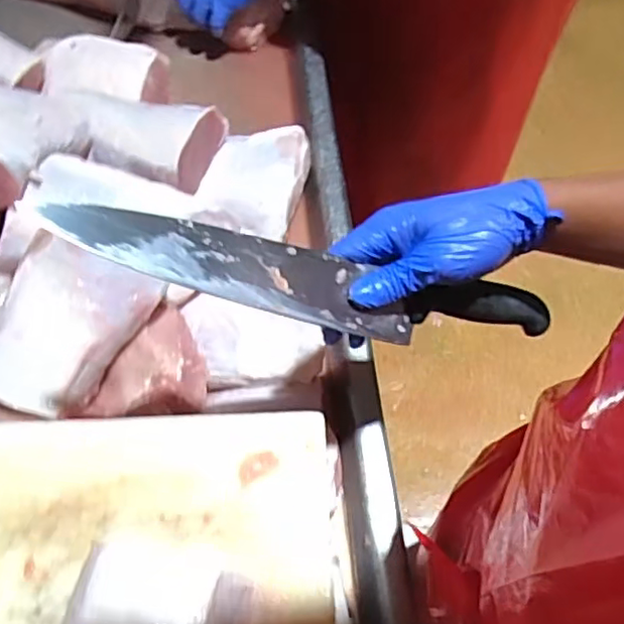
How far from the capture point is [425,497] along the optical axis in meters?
1.415

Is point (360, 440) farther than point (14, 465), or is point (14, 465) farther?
point (360, 440)

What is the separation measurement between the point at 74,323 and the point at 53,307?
1.9 centimetres

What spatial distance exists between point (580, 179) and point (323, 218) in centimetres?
33.4

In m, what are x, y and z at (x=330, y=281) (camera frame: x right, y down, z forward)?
(0.012, -0.017, 0.412)

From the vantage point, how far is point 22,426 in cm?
43.4

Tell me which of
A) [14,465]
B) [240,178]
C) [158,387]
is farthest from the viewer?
[240,178]

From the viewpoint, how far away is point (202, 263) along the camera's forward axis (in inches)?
14.81

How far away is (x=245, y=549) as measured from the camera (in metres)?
0.417

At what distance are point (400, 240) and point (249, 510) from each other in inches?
7.95

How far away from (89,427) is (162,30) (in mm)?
639

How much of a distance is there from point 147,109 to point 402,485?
3.397ft

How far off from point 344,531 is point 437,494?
94.6 centimetres

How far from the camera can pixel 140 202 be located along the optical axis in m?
0.621

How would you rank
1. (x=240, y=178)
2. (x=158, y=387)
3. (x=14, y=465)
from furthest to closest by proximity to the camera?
(x=240, y=178) > (x=158, y=387) > (x=14, y=465)

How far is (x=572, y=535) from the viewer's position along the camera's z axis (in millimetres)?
228

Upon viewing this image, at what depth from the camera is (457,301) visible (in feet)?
1.477

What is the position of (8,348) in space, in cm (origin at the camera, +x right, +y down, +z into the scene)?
(-23.9, 3.2, 50.3)

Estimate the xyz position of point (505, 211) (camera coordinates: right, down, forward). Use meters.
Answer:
(0.120, -0.060, 0.401)

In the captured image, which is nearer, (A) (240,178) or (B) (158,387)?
(B) (158,387)

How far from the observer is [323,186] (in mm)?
725

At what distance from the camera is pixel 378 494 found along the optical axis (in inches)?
22.40
